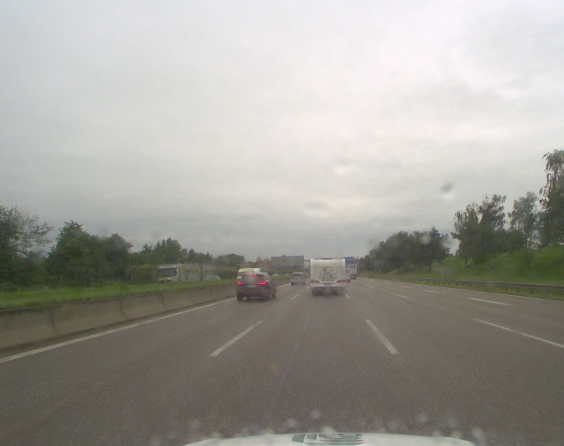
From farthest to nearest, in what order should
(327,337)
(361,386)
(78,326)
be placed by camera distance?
(78,326), (327,337), (361,386)

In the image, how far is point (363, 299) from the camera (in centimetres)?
2468

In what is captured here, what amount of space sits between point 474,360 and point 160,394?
198 inches

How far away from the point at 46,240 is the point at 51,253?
9.37 meters

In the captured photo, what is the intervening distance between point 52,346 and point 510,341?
9.96 m

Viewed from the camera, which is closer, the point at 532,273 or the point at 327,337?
the point at 327,337

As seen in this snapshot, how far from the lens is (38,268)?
57382 mm

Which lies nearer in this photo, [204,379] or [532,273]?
[204,379]

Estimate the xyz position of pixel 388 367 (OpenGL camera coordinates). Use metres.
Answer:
(1.77, -2.33, -6.66)

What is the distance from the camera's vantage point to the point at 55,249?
6849 centimetres

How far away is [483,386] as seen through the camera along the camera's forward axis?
5272mm

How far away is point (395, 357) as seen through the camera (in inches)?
286

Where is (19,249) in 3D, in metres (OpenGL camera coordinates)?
(-33.20, -3.76, -58.38)

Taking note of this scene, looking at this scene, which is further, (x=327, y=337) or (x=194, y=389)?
(x=327, y=337)

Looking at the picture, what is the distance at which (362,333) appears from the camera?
10.5 metres

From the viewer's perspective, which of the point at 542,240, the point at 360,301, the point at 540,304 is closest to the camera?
the point at 540,304

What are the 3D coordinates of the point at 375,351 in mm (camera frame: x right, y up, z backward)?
(1840, -2469, -7968)

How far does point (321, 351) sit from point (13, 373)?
519 centimetres

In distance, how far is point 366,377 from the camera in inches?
241

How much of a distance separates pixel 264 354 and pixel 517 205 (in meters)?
51.5

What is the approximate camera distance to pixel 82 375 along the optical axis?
6592mm

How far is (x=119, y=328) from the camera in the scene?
12658 millimetres

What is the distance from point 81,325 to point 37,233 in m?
51.6
